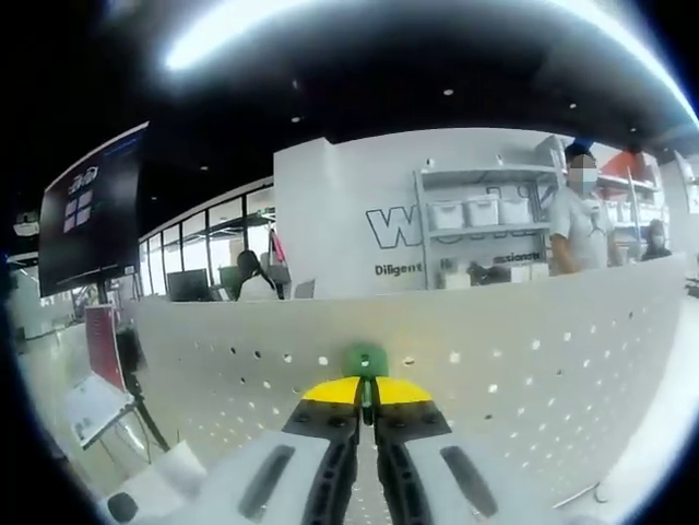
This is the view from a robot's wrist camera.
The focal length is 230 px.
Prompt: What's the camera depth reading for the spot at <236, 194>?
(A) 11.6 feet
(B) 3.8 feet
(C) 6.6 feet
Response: A

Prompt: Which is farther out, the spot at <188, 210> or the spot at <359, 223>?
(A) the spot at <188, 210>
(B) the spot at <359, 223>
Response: A

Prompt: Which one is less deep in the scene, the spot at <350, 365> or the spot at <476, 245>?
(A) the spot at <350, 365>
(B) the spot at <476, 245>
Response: A

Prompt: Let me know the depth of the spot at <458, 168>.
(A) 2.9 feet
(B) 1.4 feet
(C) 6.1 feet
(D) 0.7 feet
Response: C

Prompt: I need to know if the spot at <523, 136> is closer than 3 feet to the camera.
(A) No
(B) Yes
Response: A

